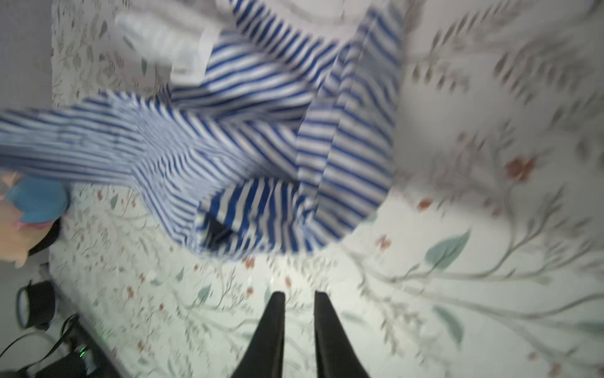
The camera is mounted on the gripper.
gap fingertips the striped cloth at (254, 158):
10.2 centimeters
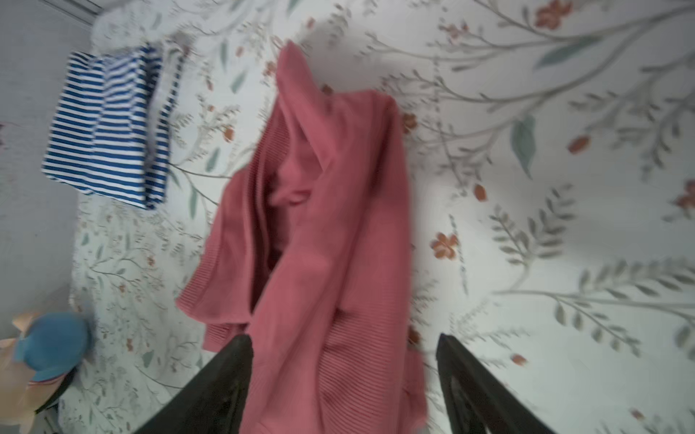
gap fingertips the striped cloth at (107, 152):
38.1 centimeters
